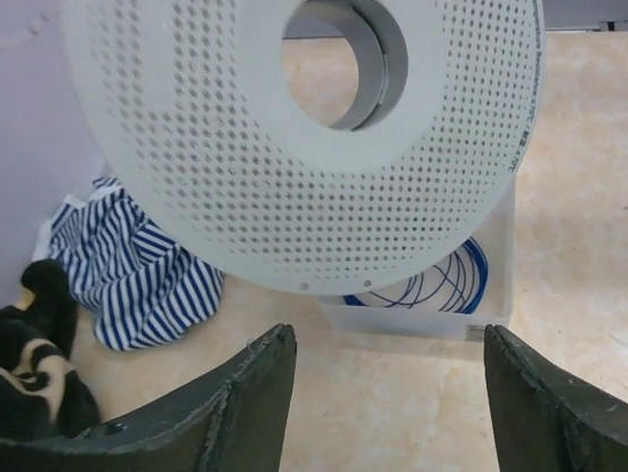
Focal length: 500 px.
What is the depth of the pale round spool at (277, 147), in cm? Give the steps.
Real span: about 18.1 cm
Endpoints: (101, 147), (525, 147)
Span in pixels = 525 - 101 = 424 px
Distance from the camera = focal length * real span / span in pixels = 500 * 18.1 / 424 = 21.3 cm
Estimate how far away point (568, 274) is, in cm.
48.0
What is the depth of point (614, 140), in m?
0.553
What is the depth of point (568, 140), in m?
0.559
